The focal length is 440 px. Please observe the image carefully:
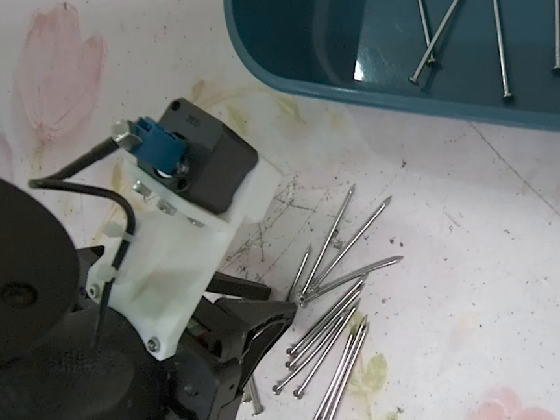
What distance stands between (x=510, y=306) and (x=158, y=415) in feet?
0.585

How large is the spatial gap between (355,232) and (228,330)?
0.095 meters

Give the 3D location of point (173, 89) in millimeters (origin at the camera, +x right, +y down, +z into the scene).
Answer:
(-71, -82, 371)

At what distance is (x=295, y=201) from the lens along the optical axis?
29.8 cm

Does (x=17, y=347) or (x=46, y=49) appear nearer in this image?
(x=17, y=347)

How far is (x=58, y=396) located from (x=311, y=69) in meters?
0.196

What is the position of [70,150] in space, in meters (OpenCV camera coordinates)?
(-0.165, -0.043, 0.442)

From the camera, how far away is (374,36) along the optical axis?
263 mm

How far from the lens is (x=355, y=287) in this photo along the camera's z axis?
0.265 metres

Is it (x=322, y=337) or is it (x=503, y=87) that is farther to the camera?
(x=322, y=337)

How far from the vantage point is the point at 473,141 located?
0.226m

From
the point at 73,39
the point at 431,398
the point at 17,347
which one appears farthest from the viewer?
the point at 73,39

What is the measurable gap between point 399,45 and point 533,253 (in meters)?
0.135

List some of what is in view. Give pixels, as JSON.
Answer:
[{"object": "storage box", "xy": [468, 107]}]

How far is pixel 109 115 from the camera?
16.25 inches

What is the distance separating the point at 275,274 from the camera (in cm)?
30.5

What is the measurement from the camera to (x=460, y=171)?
23.0cm

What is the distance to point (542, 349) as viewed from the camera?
0.196m
